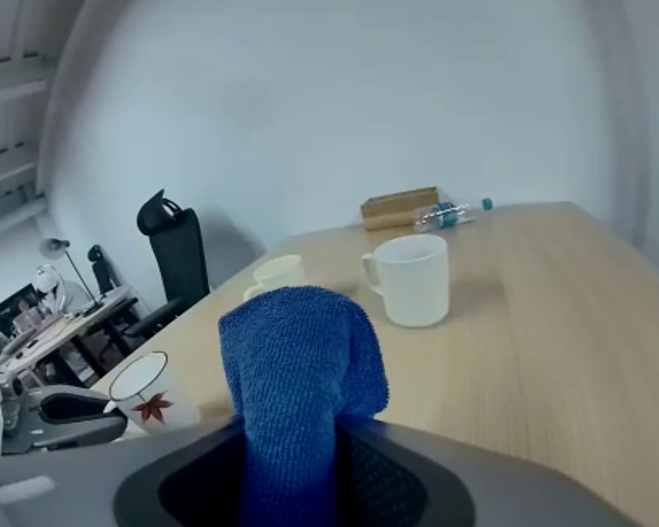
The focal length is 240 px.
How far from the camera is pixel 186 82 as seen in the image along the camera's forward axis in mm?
851

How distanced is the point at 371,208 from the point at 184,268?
84.0 cm

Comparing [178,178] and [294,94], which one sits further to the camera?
[178,178]

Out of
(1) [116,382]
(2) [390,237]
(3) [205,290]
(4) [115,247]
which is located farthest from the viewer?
(4) [115,247]

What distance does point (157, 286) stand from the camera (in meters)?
1.640

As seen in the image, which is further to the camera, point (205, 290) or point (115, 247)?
point (115, 247)

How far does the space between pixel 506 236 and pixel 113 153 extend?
202.8cm

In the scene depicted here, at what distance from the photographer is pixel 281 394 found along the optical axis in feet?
0.262

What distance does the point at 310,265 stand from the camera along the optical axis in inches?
24.96

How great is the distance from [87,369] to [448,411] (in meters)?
2.661

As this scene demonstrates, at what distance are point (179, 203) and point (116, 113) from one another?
2.505 ft

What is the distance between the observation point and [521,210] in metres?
0.594

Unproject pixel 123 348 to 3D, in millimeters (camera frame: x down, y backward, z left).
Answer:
(535, -1212, 1365)

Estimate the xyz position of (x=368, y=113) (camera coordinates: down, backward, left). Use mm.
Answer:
(-466, -713, -126)

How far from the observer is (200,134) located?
948 mm

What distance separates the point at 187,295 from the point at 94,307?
697 mm

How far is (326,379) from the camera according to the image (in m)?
0.087

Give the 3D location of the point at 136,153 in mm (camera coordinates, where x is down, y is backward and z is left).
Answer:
(-685, -1132, 1101)

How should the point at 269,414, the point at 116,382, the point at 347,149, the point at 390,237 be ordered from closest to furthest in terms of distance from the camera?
the point at 269,414 → the point at 116,382 → the point at 390,237 → the point at 347,149

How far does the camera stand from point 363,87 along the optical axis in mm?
679

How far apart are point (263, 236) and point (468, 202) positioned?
0.808 m

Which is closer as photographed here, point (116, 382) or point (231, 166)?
point (116, 382)

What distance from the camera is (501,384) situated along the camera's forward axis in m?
0.195
